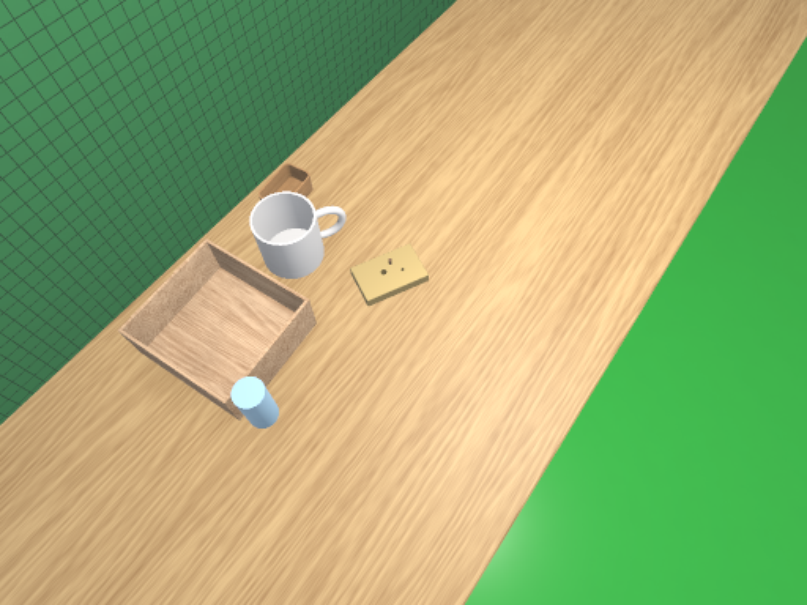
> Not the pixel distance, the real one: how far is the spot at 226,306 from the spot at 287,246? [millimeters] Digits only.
118
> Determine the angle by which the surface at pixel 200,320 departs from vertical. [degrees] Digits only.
90
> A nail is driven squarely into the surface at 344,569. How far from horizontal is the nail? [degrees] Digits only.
90
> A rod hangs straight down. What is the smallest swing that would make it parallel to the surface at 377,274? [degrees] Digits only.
87
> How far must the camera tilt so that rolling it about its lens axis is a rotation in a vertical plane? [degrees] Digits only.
62
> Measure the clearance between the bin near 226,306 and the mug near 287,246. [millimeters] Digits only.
27
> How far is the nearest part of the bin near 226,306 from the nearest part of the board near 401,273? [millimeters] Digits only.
66
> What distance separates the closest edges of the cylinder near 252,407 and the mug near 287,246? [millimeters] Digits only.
160
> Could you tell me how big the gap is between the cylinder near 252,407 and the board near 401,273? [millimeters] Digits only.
160
